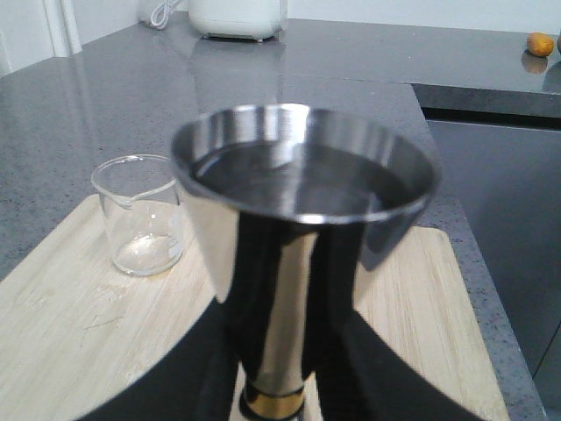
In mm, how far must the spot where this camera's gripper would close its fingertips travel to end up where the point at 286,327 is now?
39

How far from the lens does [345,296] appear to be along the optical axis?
0.257ft

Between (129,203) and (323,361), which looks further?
(129,203)

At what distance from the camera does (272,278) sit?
68 mm

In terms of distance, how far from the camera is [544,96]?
70.5cm

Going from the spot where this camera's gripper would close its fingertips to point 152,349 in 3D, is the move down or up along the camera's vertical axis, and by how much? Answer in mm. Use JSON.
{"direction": "down", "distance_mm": 48}

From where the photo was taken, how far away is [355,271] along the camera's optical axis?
74 millimetres

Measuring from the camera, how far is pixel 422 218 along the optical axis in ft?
1.220

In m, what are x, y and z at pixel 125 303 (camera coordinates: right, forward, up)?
(-0.089, 0.250, -0.063)

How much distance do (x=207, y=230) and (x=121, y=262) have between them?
226 millimetres

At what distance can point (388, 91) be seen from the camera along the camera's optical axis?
2.242ft

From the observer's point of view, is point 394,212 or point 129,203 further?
point 129,203

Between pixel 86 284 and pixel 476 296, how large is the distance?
25.1 cm

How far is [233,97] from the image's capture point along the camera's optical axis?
24.77 inches

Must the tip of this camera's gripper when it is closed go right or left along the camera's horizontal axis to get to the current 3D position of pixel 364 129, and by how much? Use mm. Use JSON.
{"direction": "right", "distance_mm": 18}

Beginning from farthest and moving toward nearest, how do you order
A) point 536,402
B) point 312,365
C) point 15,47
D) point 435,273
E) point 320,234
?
point 15,47
point 435,273
point 536,402
point 312,365
point 320,234

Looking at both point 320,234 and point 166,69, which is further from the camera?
point 166,69

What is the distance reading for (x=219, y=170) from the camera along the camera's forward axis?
3.67 inches

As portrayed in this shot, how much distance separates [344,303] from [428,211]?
325mm

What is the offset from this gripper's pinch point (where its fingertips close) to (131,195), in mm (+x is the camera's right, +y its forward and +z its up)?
(-87, 138, 32)

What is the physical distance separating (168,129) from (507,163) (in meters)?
0.592

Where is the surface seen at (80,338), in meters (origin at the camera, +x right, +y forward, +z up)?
(-0.105, 0.228, -0.076)

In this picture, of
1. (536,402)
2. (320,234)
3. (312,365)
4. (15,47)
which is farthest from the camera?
(15,47)

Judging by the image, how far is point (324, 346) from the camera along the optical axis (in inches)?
3.46

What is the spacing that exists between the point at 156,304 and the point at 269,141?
0.183 metres

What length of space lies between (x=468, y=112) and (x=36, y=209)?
669mm

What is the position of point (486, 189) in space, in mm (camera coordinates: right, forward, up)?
(379, 802, 7)
